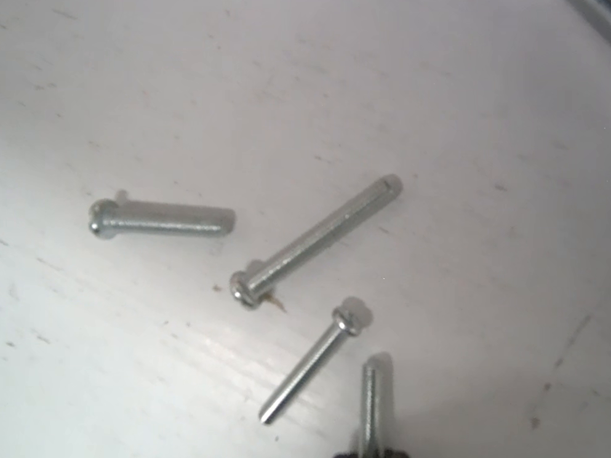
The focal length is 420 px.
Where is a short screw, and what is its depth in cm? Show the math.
Location: (349, 316)
Edge pixels: (262, 422), (361, 303)
Span in the image = √((361 - 262)² + (422 - 303)²) = 155 px
True span ≈ 3.4 cm
Depth = focal length × true span / span in the image = 420 × 3.4 / 155 = 9.2 cm
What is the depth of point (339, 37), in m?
0.093
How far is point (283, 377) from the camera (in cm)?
9.6
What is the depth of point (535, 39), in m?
0.087
